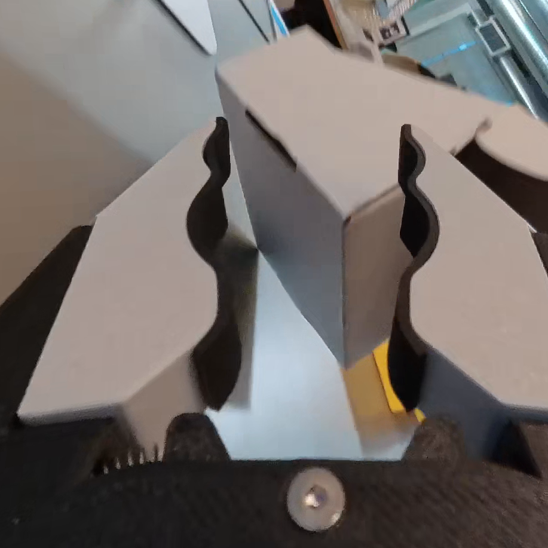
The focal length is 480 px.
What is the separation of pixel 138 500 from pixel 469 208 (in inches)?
2.90

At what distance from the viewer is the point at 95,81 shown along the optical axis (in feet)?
0.72

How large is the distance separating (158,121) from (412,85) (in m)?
0.14

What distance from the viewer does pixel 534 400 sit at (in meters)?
0.07

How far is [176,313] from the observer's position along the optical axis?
8.0 cm

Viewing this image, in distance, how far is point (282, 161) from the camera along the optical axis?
0.622ft

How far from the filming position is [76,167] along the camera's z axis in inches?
7.64

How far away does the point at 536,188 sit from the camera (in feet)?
0.54

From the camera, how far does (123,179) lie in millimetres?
221

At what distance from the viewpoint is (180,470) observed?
6.0cm

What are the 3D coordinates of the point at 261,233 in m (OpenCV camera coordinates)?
(-0.006, -0.029, 0.291)

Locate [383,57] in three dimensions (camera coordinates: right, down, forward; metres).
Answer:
(0.664, -1.328, 2.639)

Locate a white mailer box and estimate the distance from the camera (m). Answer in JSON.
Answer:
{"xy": [308, 156], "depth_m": 0.179}
